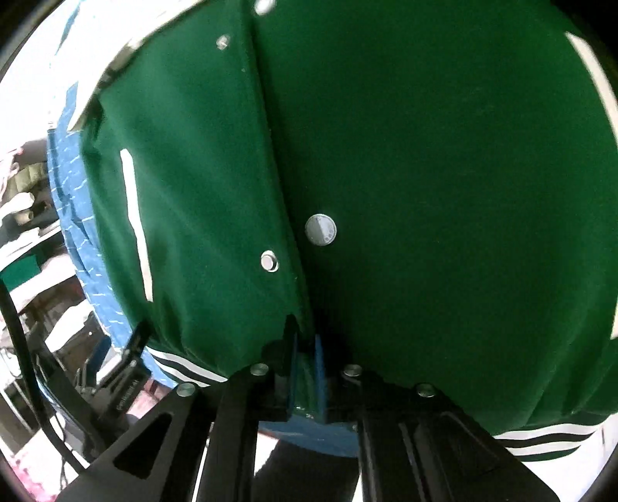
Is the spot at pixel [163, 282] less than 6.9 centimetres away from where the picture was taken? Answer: no
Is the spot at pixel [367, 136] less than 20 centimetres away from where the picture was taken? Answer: yes
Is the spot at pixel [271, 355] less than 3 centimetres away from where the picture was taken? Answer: no
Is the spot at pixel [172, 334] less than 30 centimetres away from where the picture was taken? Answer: yes
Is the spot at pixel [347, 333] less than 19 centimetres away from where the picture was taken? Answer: yes
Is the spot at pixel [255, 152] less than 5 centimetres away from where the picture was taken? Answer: no
